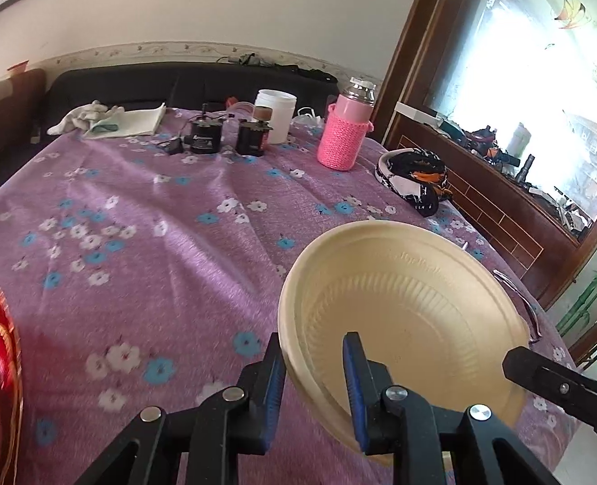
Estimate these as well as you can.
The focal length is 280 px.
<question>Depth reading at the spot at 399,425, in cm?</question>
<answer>5.9</answer>
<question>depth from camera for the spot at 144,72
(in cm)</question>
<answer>113.0</answer>
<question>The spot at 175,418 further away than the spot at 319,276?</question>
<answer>no</answer>
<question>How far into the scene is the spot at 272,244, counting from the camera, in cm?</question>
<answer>30.0</answer>
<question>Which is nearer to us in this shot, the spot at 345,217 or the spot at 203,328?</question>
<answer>spot at 203,328</answer>
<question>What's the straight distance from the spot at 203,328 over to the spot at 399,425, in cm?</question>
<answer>17.4</answer>
